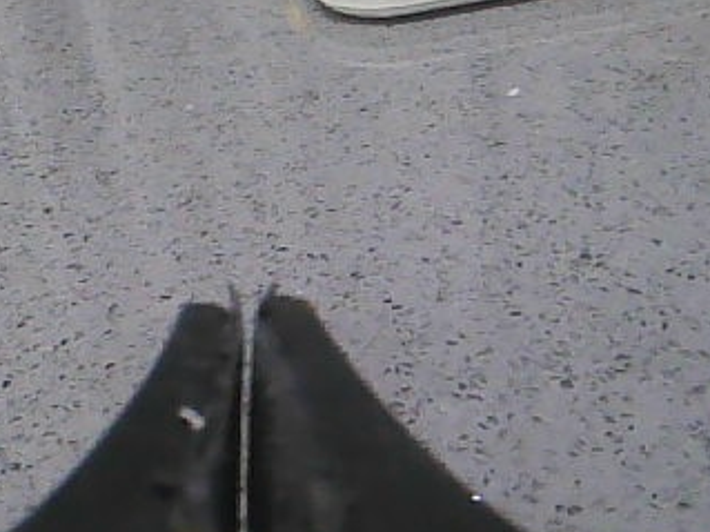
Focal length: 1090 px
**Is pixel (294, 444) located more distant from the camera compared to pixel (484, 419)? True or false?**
false

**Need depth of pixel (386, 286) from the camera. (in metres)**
Depth: 0.26 m.

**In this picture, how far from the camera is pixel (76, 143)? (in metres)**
Roughly 0.35 m.

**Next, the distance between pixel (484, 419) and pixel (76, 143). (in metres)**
Roughly 0.18 m in a straight line.

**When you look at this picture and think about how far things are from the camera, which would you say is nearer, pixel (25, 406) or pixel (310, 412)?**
Looks like pixel (310, 412).

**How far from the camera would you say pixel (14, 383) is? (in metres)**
Approximately 0.25 m.

